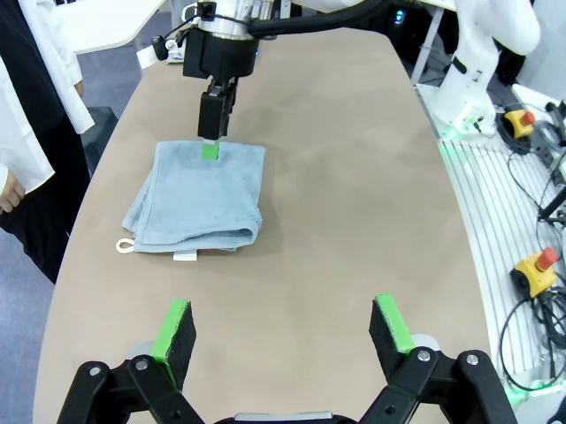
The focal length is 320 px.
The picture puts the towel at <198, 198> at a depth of 44.5 cm.
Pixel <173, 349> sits 10.0 cm from the camera.
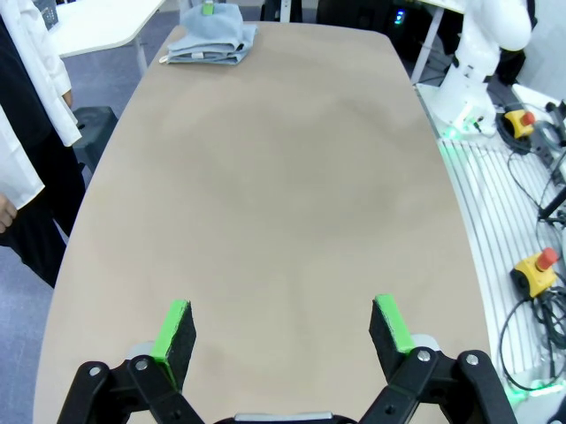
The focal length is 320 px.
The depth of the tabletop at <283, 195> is 45.8 cm.
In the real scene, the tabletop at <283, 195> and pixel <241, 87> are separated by 27.5 cm, point to point.
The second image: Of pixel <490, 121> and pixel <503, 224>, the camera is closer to pixel <503, 224>.
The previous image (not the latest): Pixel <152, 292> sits 37.1 cm from the camera.
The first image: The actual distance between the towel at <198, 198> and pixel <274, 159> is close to 13.2 cm.
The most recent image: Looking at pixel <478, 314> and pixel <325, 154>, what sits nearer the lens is pixel <478, 314>.
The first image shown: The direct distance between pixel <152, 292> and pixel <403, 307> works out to 31.6 cm.
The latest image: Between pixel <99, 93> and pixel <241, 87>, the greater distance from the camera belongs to pixel <99, 93>.
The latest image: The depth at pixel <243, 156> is 49.4 cm.
